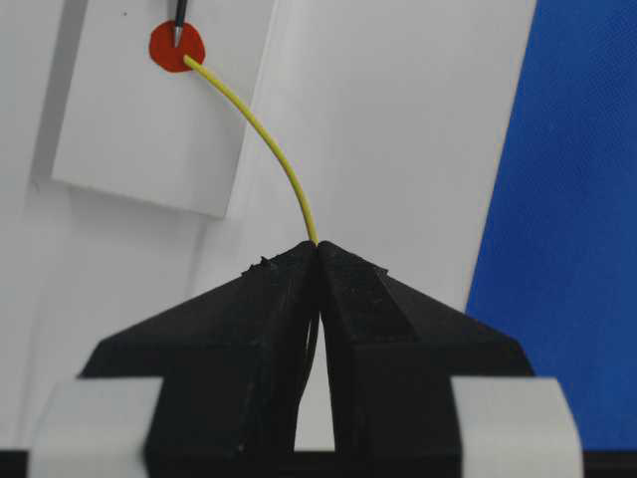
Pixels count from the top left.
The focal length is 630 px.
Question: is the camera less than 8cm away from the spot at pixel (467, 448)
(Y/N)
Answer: Y

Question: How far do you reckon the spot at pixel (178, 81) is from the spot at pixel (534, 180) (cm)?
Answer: My estimate is 13.1cm.

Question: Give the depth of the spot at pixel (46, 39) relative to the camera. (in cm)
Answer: Somewhere near 20.8cm.

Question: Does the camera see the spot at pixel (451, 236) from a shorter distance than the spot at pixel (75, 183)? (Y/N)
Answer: N

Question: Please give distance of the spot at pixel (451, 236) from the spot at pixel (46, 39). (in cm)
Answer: That's roughly 15.4cm.

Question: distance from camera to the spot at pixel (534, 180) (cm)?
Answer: Somewhere near 23.1cm.

